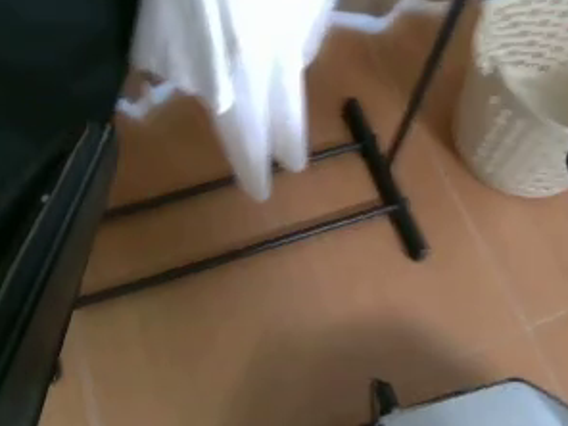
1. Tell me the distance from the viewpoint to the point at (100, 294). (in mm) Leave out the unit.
1198
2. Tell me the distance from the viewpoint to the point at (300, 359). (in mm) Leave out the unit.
1174
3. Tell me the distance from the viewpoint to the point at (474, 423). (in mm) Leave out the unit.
919
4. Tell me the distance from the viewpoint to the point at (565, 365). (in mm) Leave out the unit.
1184
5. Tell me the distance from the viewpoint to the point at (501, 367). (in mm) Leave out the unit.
1180
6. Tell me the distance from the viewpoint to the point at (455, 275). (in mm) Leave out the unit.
1259
